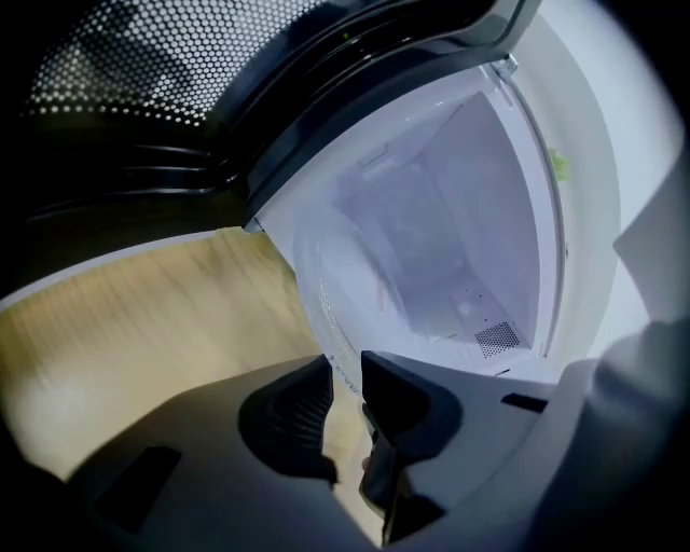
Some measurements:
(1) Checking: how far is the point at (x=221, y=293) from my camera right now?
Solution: It's 10.3 cm away.
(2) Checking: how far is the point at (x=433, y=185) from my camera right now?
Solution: It's 28.8 cm away.
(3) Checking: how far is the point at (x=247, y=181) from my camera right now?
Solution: It's 8.6 cm away.
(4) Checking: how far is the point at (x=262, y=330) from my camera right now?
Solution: It's 12.2 cm away.
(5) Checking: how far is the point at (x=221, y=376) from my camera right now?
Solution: It's 8.2 cm away.
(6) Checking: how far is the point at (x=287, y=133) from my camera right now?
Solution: It's 6.7 cm away.
